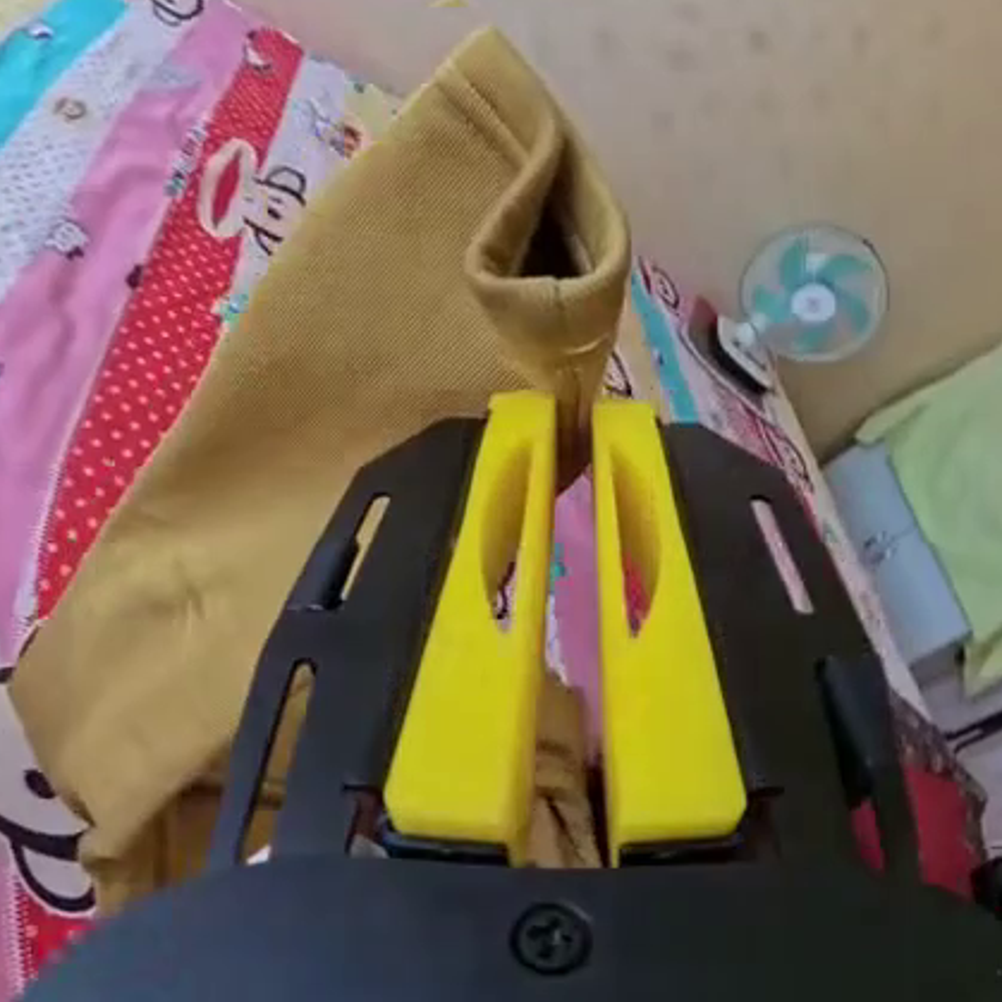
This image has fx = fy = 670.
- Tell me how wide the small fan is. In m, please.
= 0.37
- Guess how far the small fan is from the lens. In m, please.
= 1.57
